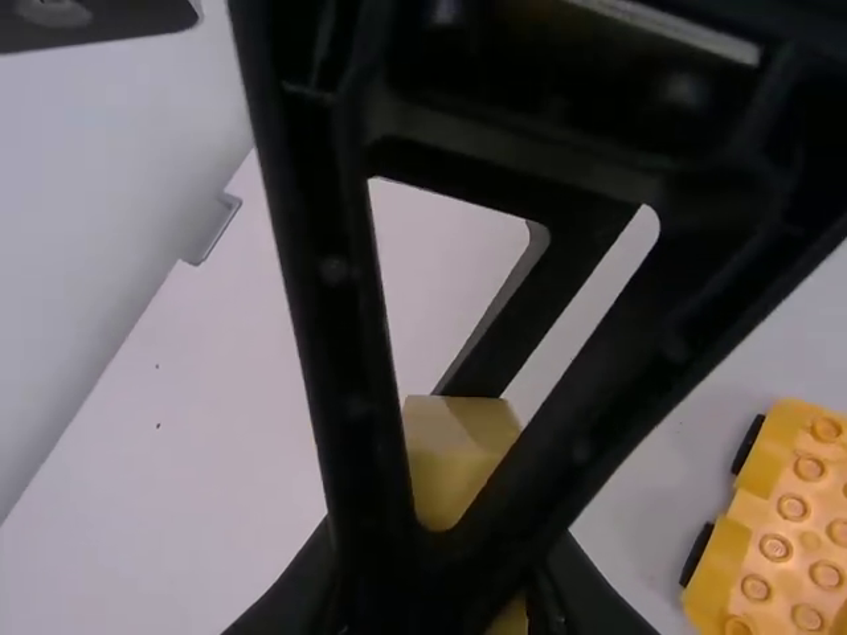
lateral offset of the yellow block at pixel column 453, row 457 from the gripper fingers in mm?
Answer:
Right 2 mm.
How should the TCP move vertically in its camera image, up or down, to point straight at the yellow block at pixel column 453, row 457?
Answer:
Up.
